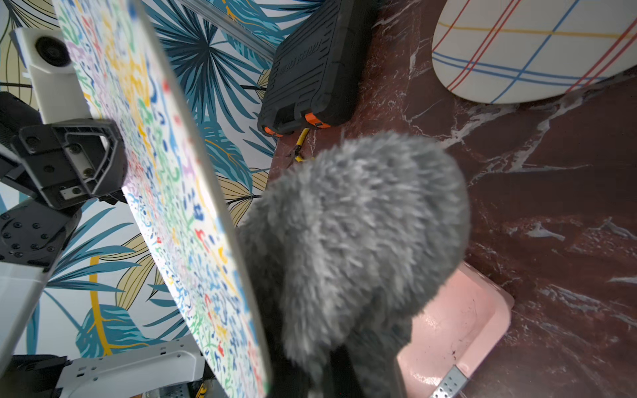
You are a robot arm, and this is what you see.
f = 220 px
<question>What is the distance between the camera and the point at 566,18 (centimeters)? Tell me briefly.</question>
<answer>I'd say 23.4 cm.</answer>
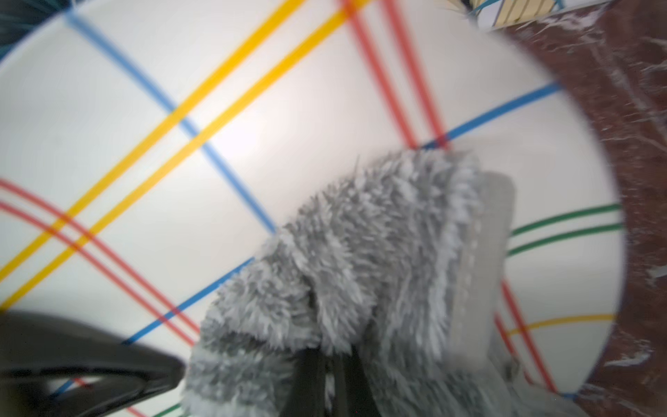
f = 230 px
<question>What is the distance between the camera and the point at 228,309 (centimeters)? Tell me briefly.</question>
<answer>I'd say 9.2 cm.</answer>
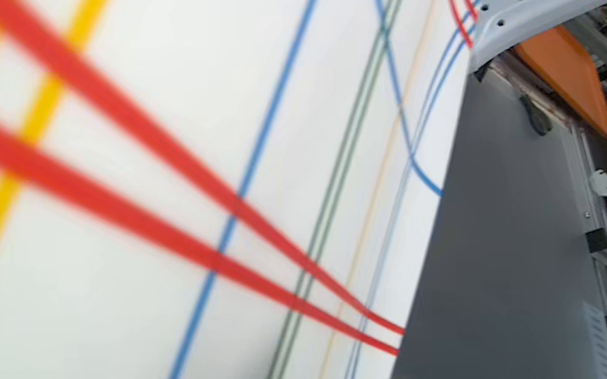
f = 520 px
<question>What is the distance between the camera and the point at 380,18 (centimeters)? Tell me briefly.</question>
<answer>I'd say 12.4 cm.</answer>
